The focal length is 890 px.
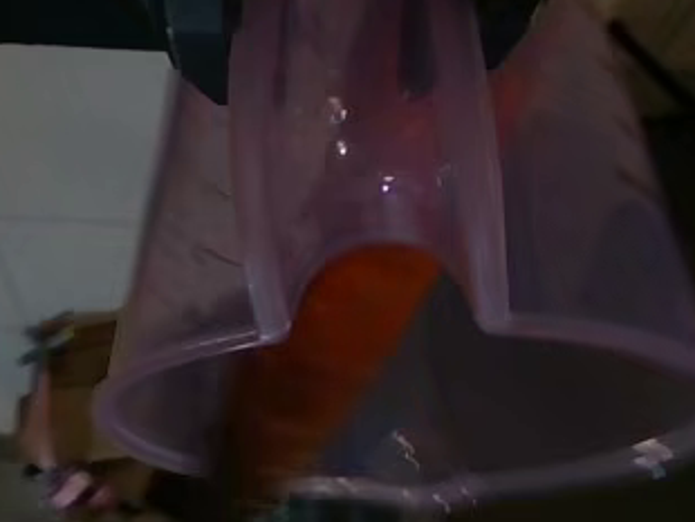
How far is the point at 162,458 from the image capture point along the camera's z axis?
12.6cm

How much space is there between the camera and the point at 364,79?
0.087 metres

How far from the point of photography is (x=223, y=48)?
0.080 m

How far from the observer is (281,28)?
0.087m

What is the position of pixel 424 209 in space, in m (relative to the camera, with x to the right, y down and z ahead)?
(0.007, -0.005, 0.085)

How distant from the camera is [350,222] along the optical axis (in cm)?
8.8

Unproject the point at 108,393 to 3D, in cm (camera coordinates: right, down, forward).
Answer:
(-3.0, 1.6, 11.0)

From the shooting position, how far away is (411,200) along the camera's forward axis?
0.086 m

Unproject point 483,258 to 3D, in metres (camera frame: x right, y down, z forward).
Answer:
(0.012, 0.000, 0.078)

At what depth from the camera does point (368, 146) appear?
87 millimetres

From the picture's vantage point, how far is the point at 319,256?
89 millimetres

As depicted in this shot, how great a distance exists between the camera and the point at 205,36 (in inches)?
3.07
